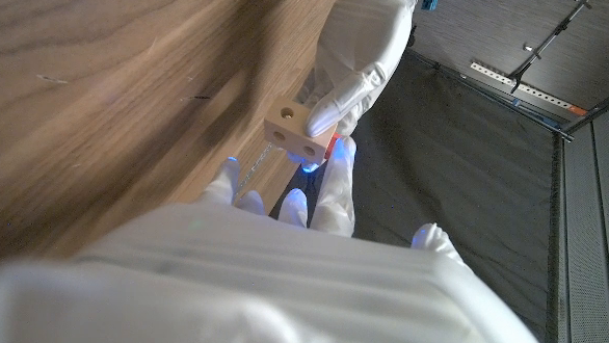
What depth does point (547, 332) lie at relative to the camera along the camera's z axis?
0.58m

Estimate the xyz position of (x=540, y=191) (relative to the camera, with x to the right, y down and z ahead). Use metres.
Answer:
(0.800, 0.065, 0.770)

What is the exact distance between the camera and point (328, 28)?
0.24m

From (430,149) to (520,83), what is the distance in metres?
1.29

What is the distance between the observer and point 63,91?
138mm

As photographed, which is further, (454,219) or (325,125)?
(454,219)

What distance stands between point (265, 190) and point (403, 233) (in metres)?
0.42

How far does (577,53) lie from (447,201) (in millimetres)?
1413

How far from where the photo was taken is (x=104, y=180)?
17.9 cm

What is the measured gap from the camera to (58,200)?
0.16m

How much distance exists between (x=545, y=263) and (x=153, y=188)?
99.2 cm

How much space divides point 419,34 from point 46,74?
6.362 feet

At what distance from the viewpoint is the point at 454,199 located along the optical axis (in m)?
0.73

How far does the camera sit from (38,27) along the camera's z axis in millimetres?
120

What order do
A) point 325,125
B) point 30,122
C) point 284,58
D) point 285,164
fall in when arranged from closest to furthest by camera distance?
1. point 30,122
2. point 325,125
3. point 284,58
4. point 285,164

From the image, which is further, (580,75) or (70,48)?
(580,75)

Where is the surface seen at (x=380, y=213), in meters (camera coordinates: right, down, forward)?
(0.229, 0.118, 0.687)

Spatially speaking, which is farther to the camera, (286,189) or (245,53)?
(286,189)

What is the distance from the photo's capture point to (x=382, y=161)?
30.13 inches

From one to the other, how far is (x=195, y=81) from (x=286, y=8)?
0.528ft

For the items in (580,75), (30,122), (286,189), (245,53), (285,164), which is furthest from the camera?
(580,75)

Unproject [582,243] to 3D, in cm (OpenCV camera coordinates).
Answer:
(86.5, 20.8, 69.9)

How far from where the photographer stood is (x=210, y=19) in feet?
0.68
